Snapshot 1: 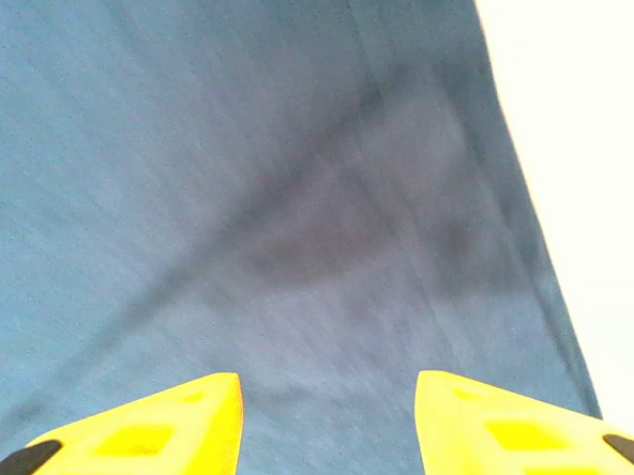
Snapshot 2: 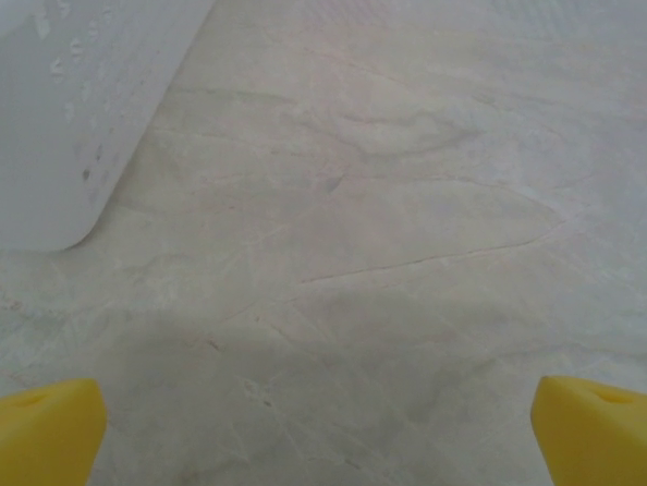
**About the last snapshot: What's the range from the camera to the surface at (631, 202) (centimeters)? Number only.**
19.7

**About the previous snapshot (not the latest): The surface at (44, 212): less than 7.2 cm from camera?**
no

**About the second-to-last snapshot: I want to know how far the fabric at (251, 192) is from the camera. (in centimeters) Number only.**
11.6

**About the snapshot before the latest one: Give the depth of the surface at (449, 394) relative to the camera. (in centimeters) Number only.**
7.6

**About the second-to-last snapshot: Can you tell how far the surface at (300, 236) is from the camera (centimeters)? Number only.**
11.9

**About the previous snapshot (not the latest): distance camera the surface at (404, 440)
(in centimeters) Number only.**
14.1

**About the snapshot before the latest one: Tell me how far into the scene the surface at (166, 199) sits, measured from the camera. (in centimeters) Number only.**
12.0

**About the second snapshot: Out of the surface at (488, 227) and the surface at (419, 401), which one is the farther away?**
surface at (488, 227)

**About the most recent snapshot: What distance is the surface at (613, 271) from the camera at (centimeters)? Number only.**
17.4

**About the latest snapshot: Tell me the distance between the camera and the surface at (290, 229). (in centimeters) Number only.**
18.0

